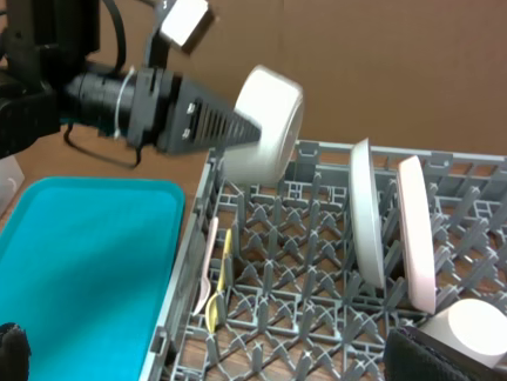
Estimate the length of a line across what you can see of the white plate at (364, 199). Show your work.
Physical size ≈ 15.7 cm
Edge pixels: (356, 144), (373, 285)
Size in the image = √((373 − 356)² + (285 − 144)²) = 142 px
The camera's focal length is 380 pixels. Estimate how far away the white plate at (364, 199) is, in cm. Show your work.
Distance from the camera = focal length × physical size / size in the image = 380 × 15.7 / 142 = 42.0 cm
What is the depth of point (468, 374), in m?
0.067
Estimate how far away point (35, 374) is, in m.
0.498
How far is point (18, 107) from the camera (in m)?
0.280
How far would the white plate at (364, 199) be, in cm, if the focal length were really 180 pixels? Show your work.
Distance from the camera = focal length × physical size / size in the image = 180 × 15.7 / 142 = 19.9 cm
